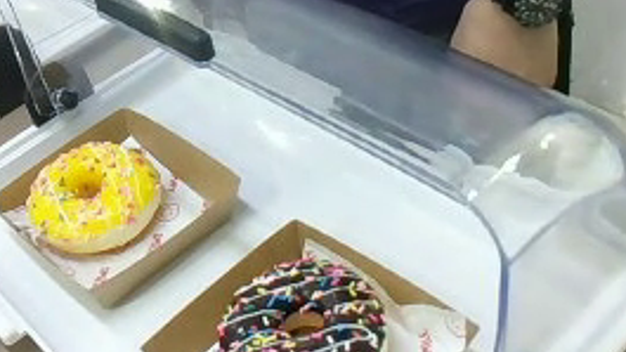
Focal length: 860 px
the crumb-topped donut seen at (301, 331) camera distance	46 centimeters
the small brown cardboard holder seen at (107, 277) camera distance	54 centimeters
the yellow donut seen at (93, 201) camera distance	57 centimeters
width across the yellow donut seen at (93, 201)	9 centimeters
